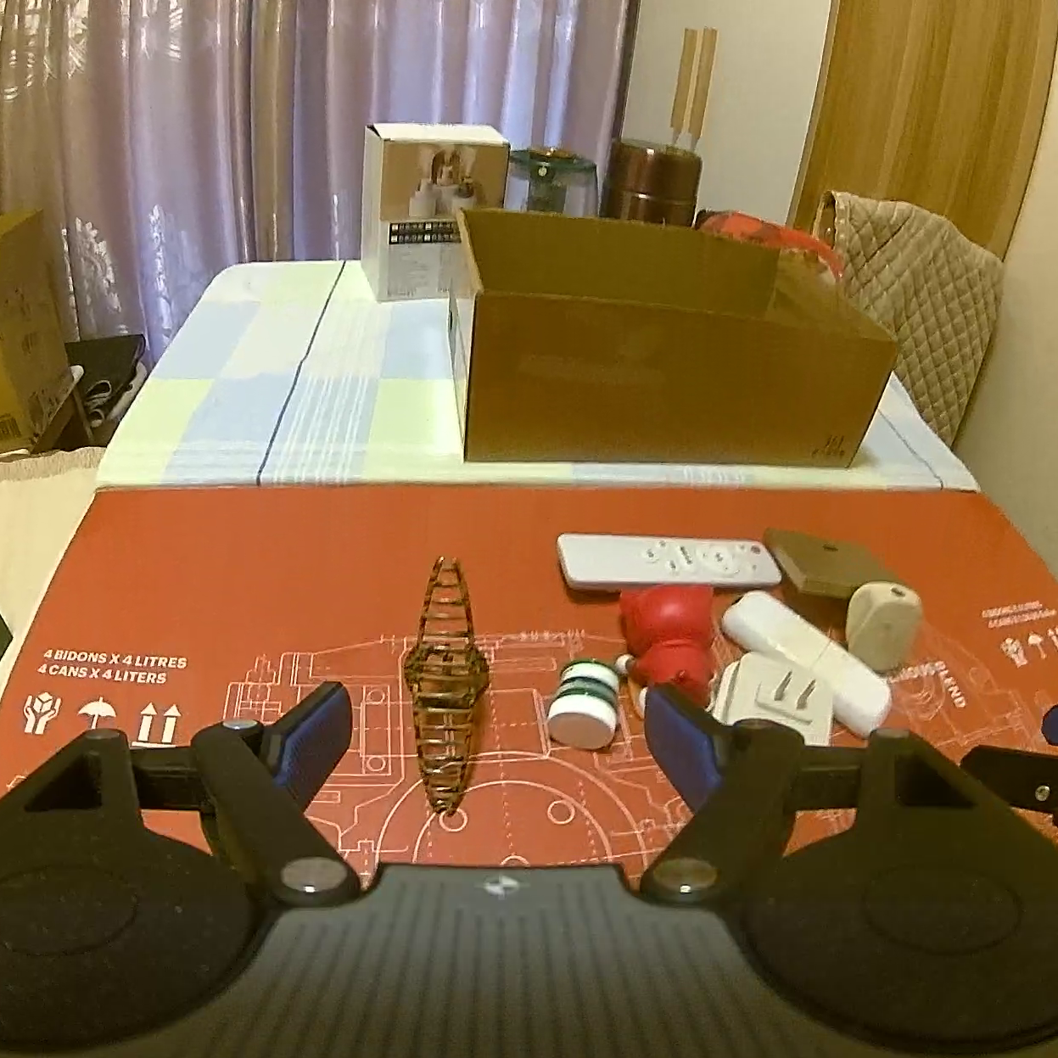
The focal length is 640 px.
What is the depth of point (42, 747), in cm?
24.0
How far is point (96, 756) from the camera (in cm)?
7.9
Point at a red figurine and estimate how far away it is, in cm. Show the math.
Position in the image: (664, 628)
Edges: (626, 647), (712, 645)
Size in pixels = √((712 - 626)² + (647 - 645)²) = 86 px
True size ≈ 4.4 cm
Distance = focal length · true size / size in pixels = 640 · 4.4 / 86 = 32.7 cm
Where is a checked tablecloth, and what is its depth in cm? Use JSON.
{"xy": [312, 364], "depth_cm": 52.4}
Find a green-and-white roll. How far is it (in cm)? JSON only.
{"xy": [584, 699], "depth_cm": 27.1}
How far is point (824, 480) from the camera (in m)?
0.47
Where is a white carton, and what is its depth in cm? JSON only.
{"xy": [424, 213], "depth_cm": 57.6}
